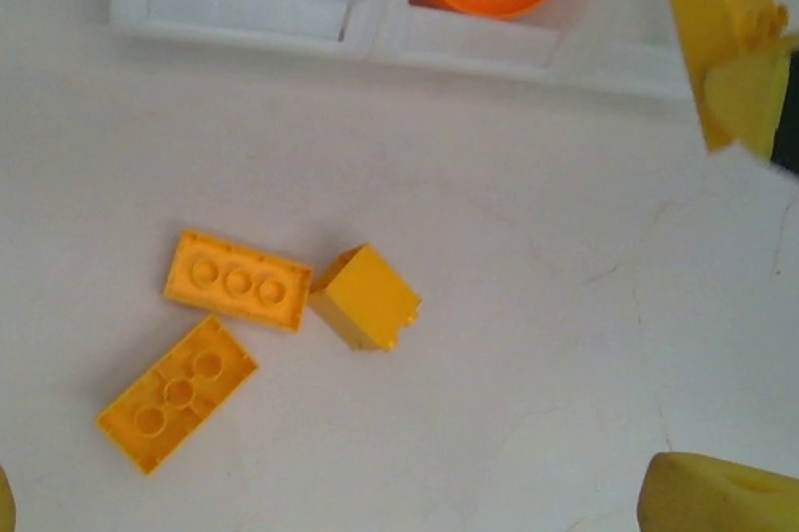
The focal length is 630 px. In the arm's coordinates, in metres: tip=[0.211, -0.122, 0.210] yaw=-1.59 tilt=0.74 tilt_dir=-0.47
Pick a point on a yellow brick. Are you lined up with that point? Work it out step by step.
Yellow brick: pixel (176, 395)
Spot straight below the gripper: (164, 425)
Offset right in the picture ≈ 0.005 m
Offset up in the picture ≈ 0.012 m
Picture right, in the arm's axes = (cos(yaw), sin(yaw)) = (cos(-1.59), sin(-1.59)) = (-0.019, -1.000)
Picture up, in the arm's axes = (-sin(yaw), cos(yaw)) = (1.000, -0.019)
Move = offset right · picture right + offset up · picture up = 0.005 · (-0.019, -1.000) + 0.012 · (1.000, -0.019) = (0.012, -0.005) m
New position = tip + move = (0.211, -0.122) + (0.012, -0.005) = (0.223, -0.127) m
Distance to move = √(0.012² + (-0.005)²) = 0.013 m
Lined up (within 0.02 m)? 0.013 < 0.02, so yes
